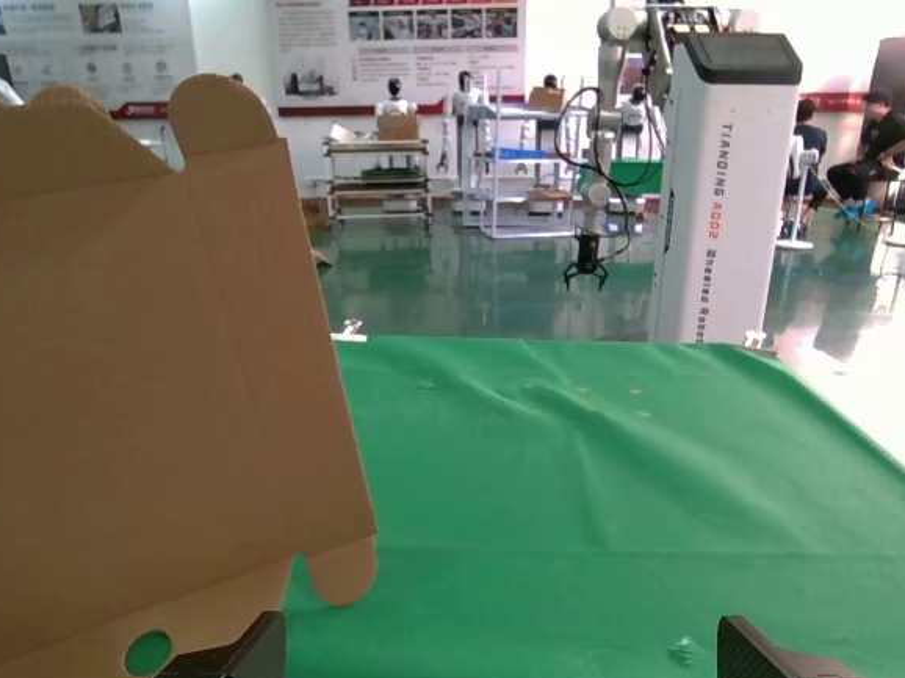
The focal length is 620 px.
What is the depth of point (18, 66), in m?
3.512
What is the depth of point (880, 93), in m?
3.522
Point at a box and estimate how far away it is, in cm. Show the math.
Location: (393, 126)
Opposite edges: (379, 127), (420, 127)
Span in the image = 420 - 379 = 41 px
True span: about 20.2 cm
Distance from the camera = focal length * true span / span in the image = 620 * 20.2 / 41 = 305.5 cm
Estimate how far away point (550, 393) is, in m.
0.634
